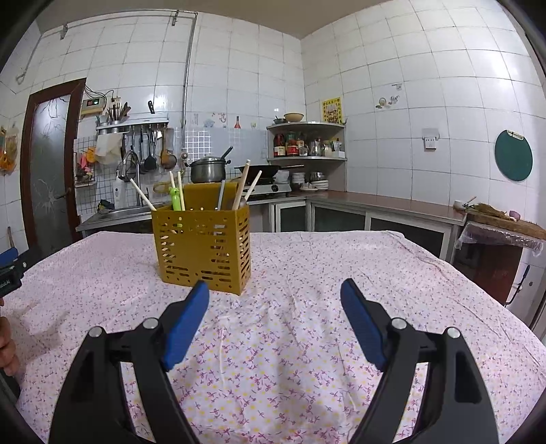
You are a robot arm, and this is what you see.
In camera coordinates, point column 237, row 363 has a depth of 17.8 centimetres.
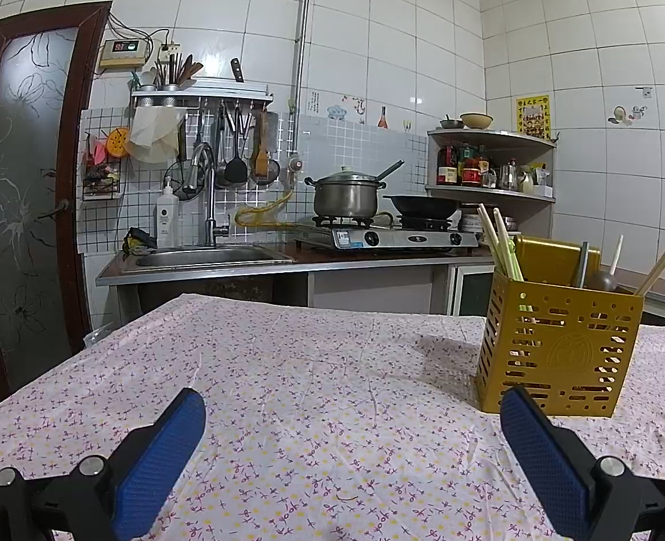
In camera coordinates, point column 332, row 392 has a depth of 33.9 centimetres.
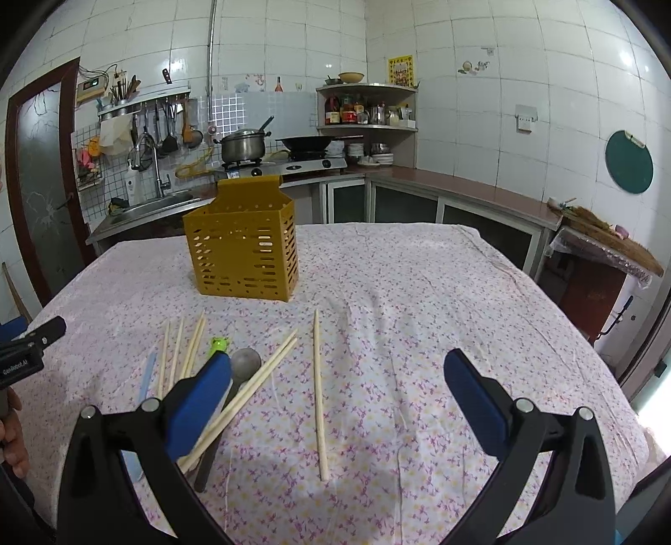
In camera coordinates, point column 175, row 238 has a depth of 59.8 centimetres.
